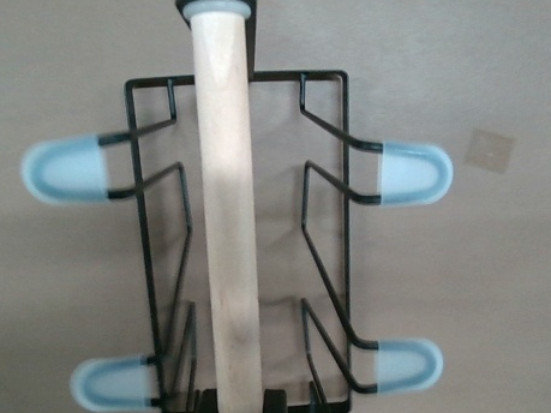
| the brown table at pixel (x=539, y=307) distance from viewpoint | 322 millimeters |
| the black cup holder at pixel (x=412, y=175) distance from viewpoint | 148 millimeters |
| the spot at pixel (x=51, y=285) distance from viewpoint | 301 millimeters |
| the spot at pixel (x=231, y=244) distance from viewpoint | 125 millimeters |
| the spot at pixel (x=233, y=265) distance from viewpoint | 126 millimeters |
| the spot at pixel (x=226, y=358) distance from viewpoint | 131 millimeters |
